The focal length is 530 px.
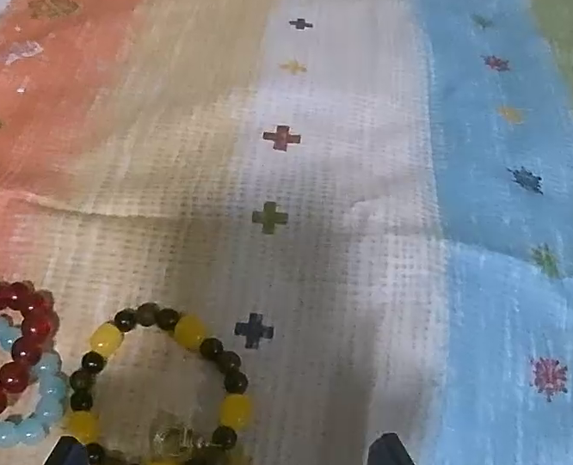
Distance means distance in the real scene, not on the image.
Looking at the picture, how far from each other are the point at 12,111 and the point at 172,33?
0.116 m

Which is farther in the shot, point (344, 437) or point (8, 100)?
point (8, 100)

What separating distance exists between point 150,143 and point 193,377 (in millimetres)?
133

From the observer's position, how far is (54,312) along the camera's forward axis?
0.712ft

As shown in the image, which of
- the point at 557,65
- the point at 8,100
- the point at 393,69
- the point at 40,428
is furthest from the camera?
the point at 557,65

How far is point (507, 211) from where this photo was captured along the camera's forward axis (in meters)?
0.264

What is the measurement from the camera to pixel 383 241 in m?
0.244

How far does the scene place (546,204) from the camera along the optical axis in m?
0.270

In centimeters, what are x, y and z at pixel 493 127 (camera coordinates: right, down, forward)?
(12.6, -6.7, 30.2)

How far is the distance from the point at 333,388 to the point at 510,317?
91 mm

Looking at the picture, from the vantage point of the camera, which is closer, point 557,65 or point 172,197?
point 172,197

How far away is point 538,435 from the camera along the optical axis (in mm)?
199

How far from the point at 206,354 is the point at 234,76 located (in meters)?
0.175

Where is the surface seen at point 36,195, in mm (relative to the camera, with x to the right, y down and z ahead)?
(-128, -23, 253)

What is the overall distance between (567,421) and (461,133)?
0.553 feet

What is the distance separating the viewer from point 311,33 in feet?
1.113

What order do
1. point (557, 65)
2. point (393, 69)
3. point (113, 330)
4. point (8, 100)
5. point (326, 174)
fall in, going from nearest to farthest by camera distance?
point (113, 330)
point (326, 174)
point (8, 100)
point (393, 69)
point (557, 65)

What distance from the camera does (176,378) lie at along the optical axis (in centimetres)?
20.5

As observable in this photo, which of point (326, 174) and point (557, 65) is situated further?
point (557, 65)

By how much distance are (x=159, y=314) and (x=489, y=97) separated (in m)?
0.245

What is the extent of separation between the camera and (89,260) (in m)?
0.234

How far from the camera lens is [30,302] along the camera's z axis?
217 millimetres

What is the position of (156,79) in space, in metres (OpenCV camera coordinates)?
(-0.076, -0.095, 0.306)
